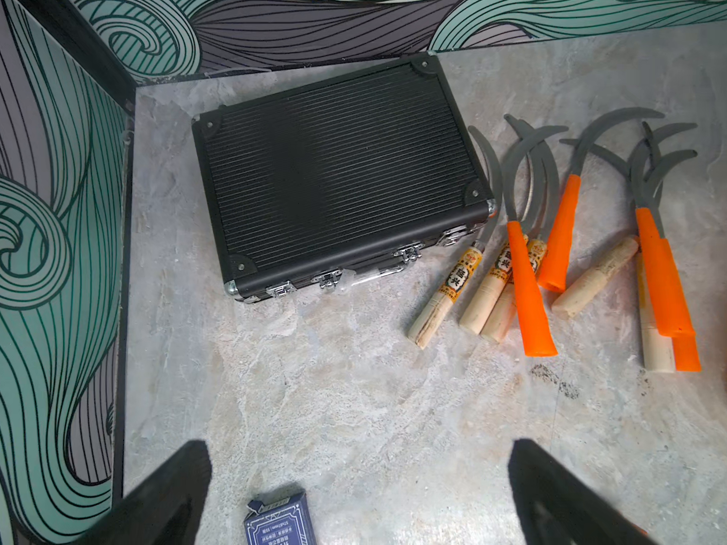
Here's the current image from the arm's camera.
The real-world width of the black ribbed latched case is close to 11.5 in.
